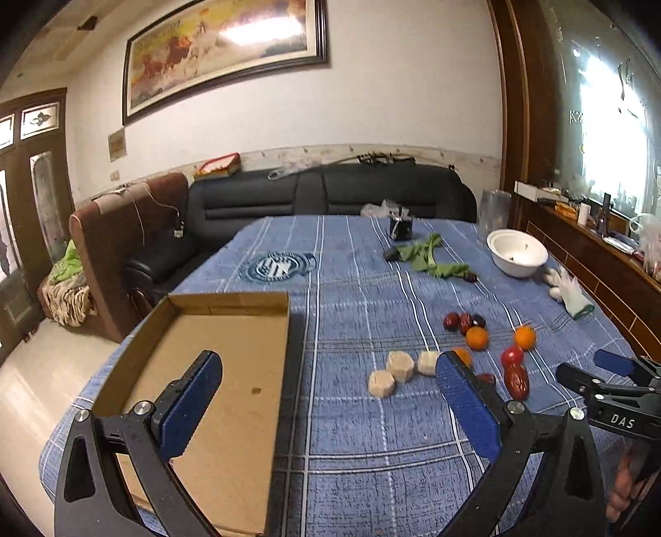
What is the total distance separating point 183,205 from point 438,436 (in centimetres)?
189.1

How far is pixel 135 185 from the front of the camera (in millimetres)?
1195

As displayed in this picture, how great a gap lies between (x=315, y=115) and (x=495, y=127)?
122.5cm

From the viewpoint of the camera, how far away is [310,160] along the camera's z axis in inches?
55.25

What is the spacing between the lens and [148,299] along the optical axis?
1192 millimetres

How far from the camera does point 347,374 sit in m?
0.270

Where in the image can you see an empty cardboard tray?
(237, 365)

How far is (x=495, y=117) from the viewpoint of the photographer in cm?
118.8

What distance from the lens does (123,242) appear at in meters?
1.125

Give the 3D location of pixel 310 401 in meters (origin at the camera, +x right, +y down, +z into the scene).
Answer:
(-0.019, 0.126, 0.238)

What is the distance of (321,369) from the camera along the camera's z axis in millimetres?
277

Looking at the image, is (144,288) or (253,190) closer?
(144,288)

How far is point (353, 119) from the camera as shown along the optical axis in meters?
1.376

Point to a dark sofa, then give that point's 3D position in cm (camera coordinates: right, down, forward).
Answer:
[331, 198], at (1.1, -44.3, 137.7)

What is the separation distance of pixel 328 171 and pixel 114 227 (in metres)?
1.305

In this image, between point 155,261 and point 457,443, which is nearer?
point 457,443

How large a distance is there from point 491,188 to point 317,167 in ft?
3.916

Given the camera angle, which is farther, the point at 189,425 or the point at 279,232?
the point at 279,232

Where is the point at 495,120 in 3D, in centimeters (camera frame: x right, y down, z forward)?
(113.0, -106.6, 119.6)
